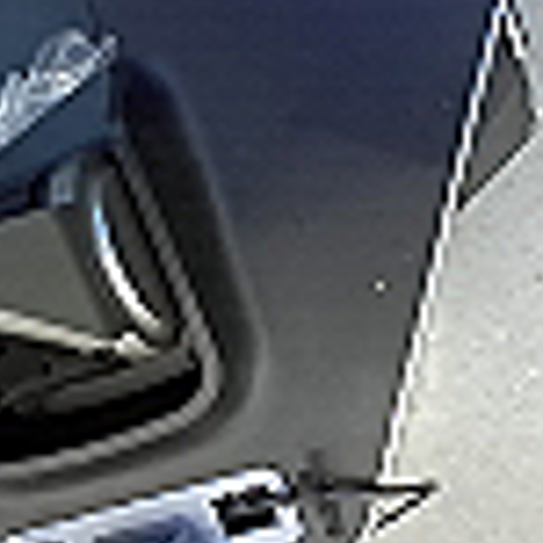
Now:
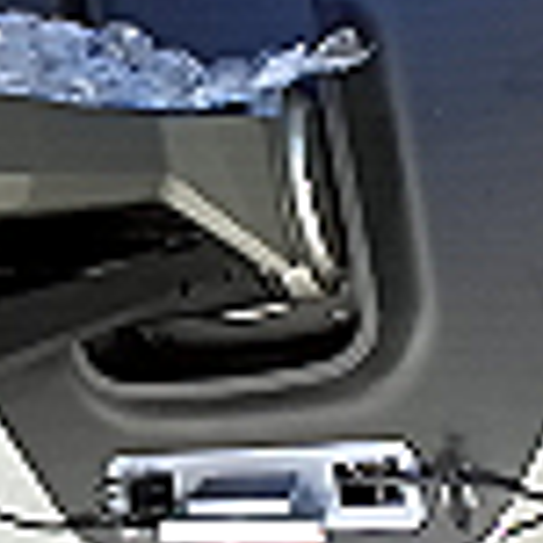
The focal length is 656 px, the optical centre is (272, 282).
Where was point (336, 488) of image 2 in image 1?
[218, 522]
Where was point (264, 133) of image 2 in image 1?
[60, 219]
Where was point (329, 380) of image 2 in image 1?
[188, 423]
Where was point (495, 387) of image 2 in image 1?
[338, 399]
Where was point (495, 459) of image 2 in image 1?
[350, 464]
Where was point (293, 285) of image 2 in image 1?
[127, 352]
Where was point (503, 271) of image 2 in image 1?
[322, 293]
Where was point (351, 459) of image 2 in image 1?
[228, 492]
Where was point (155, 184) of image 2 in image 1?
out of view
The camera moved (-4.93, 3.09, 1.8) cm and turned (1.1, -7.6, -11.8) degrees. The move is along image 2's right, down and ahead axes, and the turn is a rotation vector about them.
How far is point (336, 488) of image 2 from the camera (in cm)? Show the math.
Same point in image 1: (218, 522)
Lens distortion: small
Corrected for the turn = (218, 522) rotated by (-1.1, 7.6, 11.8) degrees = (255, 527)
Disparity in x = 255 - 336 = -81 px
Pixels from centre = 255 - 272 = -17 px
Depth = (focal length × move right - pixels from centre × move ahead) / disparity = (656 × (-4.93) - (-17) × 1.8) / (-81) = (-3234.08 - (-30.6)) / (-81) = -3203.48 / (-81) = 39.5 cm
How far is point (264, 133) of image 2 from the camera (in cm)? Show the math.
Same point in image 1: (60, 219)
Lens distortion: small
Corrected for the turn = (60, 219) rotated by (-1.1, 7.6, 11.8) degrees = (168, 202)
Disparity in x = 168 - 264 = -96 px
Pixels from centre = 168 - 272 = -104 px
Depth = (focal length × move right - pixels from centre × move ahead) / disparity = (656 × (-4.93) - (-104) × 1.8) / (-96) = (-3234.08 - (-187.2)) / (-96) = -3046.88 / (-96) = 31.7 cm
